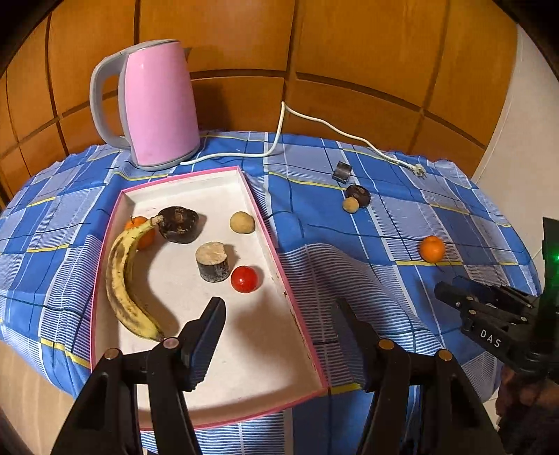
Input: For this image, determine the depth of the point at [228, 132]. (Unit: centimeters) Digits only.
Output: 45.0
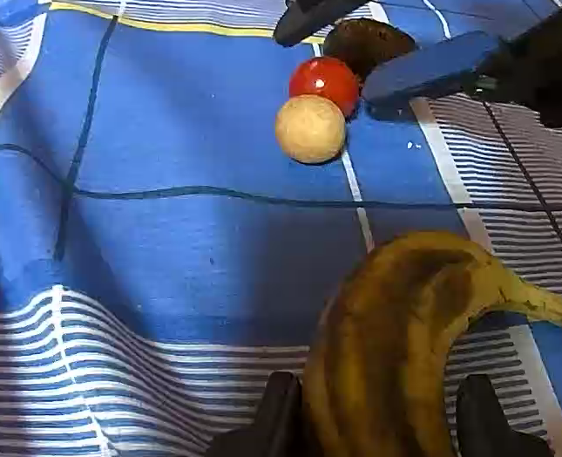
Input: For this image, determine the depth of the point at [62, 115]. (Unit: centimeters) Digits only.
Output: 18.0
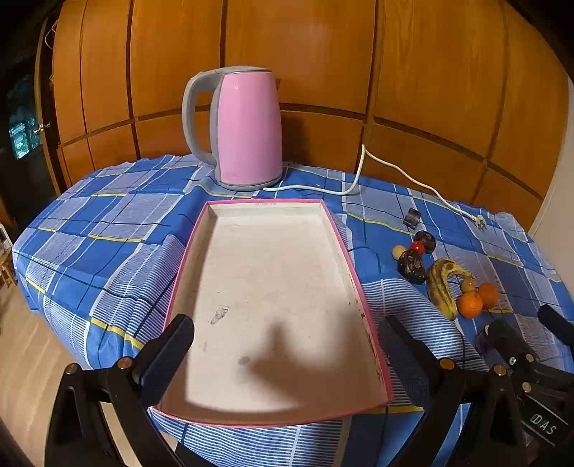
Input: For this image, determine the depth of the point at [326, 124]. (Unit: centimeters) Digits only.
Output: 48.2
